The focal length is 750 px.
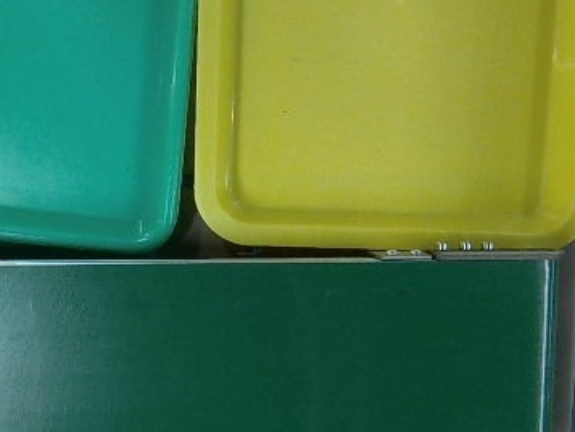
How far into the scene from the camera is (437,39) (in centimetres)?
52.4

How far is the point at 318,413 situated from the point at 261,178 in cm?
16.4

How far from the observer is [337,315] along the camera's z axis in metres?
0.458

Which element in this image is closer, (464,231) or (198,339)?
(198,339)

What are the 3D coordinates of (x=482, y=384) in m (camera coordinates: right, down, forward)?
(0.122, 0.105, 0.468)

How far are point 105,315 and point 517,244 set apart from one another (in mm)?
274

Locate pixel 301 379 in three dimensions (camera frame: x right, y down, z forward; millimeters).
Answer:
(9, 101, 458)

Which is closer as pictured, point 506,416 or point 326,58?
point 506,416

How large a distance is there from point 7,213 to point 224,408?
19.9 centimetres

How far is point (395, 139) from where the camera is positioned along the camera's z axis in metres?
0.525

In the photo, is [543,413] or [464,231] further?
[464,231]

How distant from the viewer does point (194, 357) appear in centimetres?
45.2

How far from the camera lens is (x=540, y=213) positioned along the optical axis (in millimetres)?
527

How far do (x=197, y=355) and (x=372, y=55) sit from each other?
234 millimetres

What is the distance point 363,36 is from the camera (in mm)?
520

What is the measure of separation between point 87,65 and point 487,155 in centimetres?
28.0

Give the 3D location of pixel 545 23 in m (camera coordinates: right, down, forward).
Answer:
(0.174, -0.130, 0.529)

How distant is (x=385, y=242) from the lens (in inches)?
19.66

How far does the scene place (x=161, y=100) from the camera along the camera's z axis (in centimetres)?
50.6

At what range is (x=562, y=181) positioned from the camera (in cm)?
51.8

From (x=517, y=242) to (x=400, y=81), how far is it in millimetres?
134
